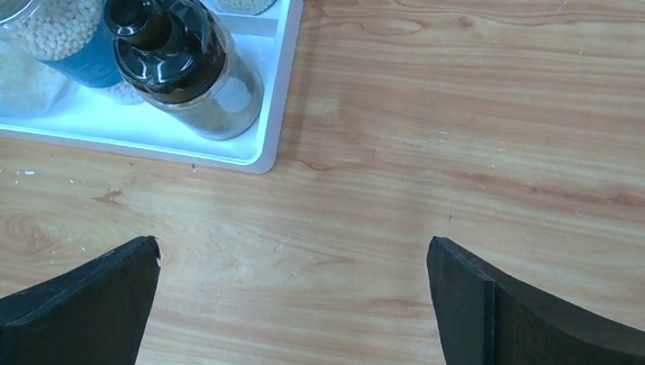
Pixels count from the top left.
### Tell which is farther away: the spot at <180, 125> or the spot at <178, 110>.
spot at <180, 125>

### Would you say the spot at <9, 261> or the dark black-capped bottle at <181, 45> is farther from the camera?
spot at <9, 261>

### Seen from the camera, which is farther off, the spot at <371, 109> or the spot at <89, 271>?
spot at <371, 109>

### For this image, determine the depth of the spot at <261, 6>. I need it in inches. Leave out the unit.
14.0

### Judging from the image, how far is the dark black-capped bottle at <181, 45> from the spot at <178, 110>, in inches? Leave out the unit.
1.8

